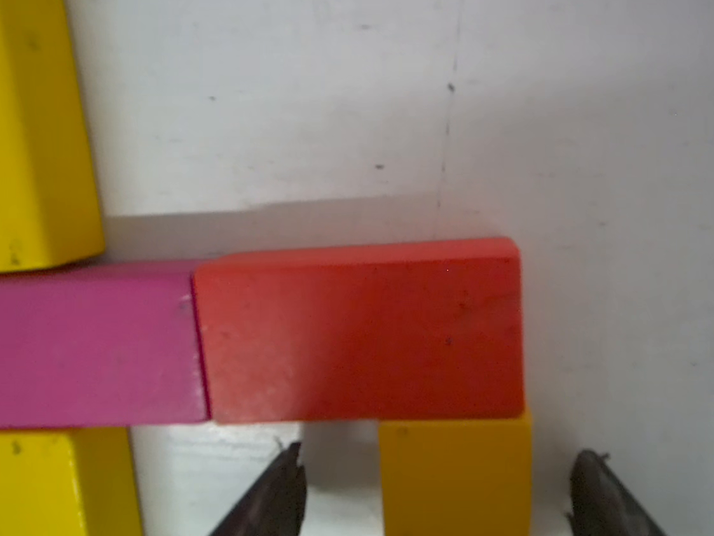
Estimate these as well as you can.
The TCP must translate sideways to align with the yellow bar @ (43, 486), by 3.3 in left.
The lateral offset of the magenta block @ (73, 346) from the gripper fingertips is 2.9 in left.
